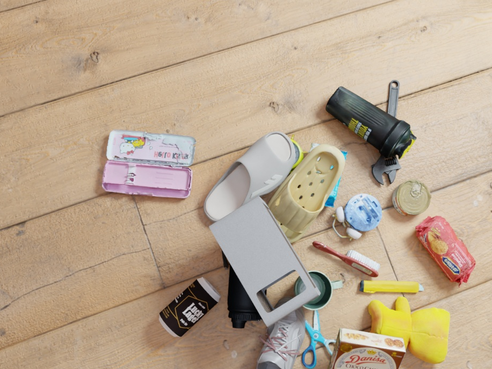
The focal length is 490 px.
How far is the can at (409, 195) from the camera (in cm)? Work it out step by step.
Edge pixels: (392, 197), (431, 197)
Physical size across the line of sight ~ 9.5 cm
Size in pixels = 431 - 392 = 39 px
Distance = focal length * physical size / size in pixels = 490 * 9.5 / 39 = 119.4 cm
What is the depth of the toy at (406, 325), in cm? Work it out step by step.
Edge pixels: (368, 311), (448, 337)
Physical size across the line of sight ~ 19.2 cm
Size in pixels = sqrt((448 - 368)**2 + (337 - 311)**2) = 84 px
Distance = focal length * physical size / size in pixels = 490 * 19.2 / 84 = 112.0 cm
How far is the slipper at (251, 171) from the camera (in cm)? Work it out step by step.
Edge pixels: (208, 218), (290, 138)
Physical size across the line of sight ~ 25.8 cm
Size in pixels = sqrt((290 - 208)**2 + (218 - 138)**2) = 115 px
Distance = focal length * physical size / size in pixels = 490 * 25.8 / 115 = 109.9 cm
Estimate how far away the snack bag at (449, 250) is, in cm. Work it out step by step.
Edge pixels: (424, 219), (468, 278)
Physical size across the line of sight ~ 17.4 cm
Size in pixels = sqrt((468 - 424)**2 + (278 - 219)**2) = 74 px
Distance = focal length * physical size / size in pixels = 490 * 17.4 / 74 = 115.2 cm
